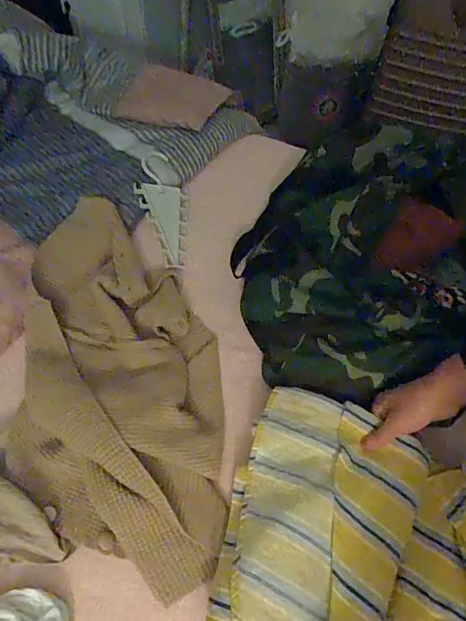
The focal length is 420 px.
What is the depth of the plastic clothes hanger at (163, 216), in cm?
74.7
